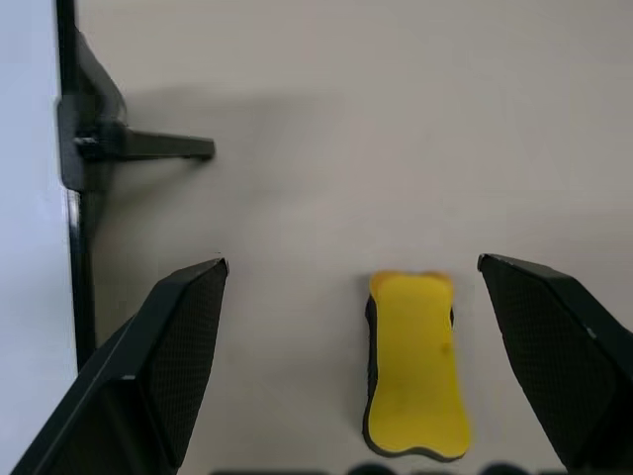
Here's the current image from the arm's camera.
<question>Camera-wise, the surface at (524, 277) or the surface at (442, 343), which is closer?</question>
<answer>the surface at (524, 277)</answer>
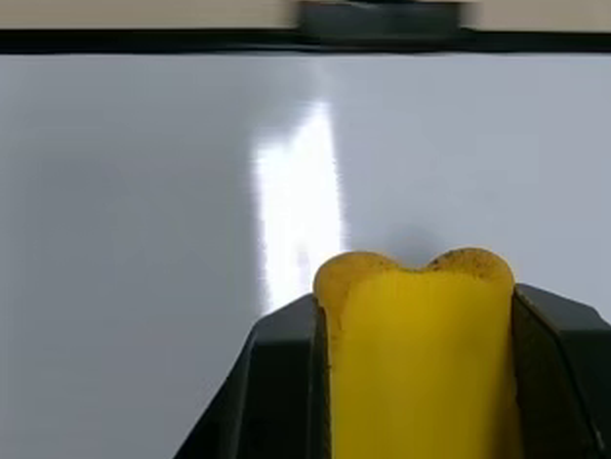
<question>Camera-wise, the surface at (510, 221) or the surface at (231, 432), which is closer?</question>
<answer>the surface at (231, 432)</answer>
